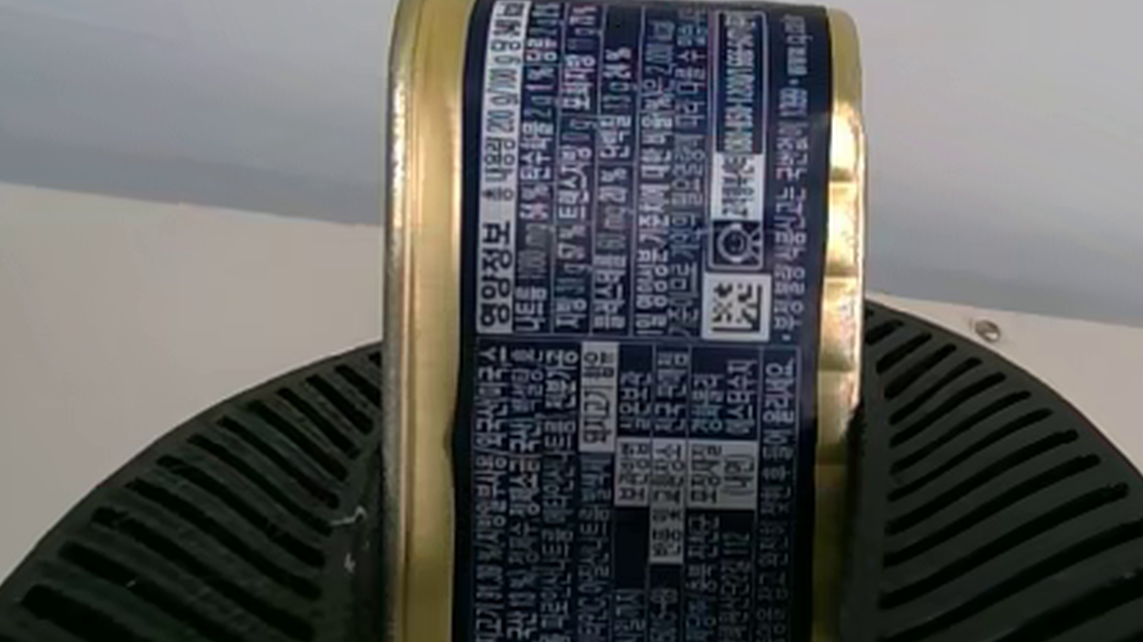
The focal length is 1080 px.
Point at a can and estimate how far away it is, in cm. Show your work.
Location: (626, 216)
Edges: (386, 392), (854, 400)
Span in pixels = √((854 - 386)² + (400 - 392)²) = 468 px
Actual span ≈ 4.6 cm
Distance from the camera = focal length · actual span / span in pixels = 1080 · 4.6 / 468 = 10.6 cm
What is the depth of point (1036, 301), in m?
0.615
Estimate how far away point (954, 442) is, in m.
0.106
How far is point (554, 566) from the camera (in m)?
0.106
